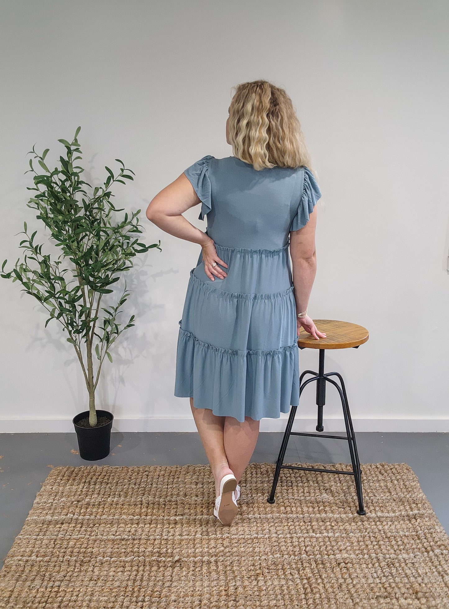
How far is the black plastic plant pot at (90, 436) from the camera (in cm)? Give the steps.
Endpoints: (96, 410), (96, 460)
Actual size: about 25.6 cm
Size in pixels = 460 - 410 = 50 px
Focal length: about 460 px
Depth = focal length * actual size / size in pixels = 460 * 25.6 / 50 = 235.5 cm
